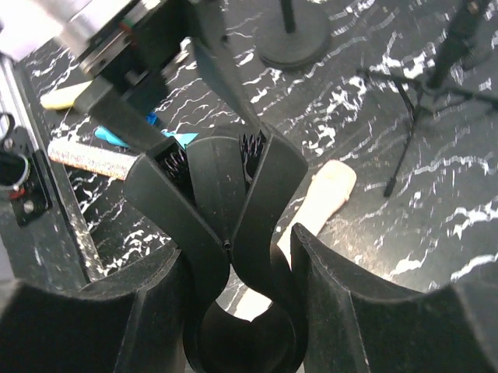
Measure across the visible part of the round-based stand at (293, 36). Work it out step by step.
True span ~ 11.2 cm
Endpoints: (258, 54), (328, 19)
Span in the image = sqrt((328 - 258)**2 + (54 - 19)**2) = 78 px
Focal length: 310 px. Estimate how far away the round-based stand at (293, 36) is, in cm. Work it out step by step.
Depth = focal length * true span / span in the image = 310 * 11.2 / 78 = 44.5 cm
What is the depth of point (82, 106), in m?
0.166
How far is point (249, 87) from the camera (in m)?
0.466
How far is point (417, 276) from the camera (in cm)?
34.3
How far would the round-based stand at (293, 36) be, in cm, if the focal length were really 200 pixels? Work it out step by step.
Depth = focal length * true span / span in the image = 200 * 11.2 / 78 = 28.7 cm
